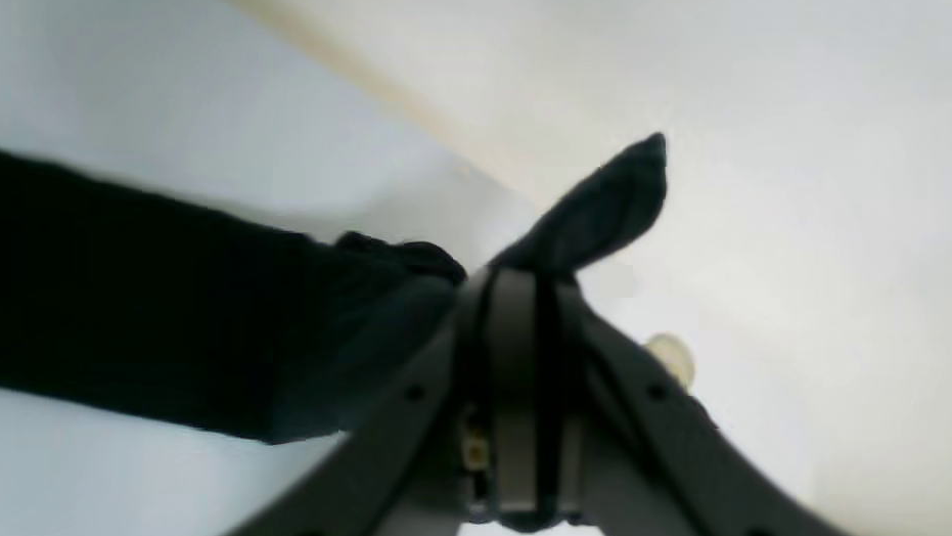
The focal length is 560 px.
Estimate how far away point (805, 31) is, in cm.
42.1
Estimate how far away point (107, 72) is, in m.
0.435
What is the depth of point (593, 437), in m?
0.092
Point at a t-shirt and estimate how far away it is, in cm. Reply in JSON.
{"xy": [136, 287], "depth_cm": 39.9}
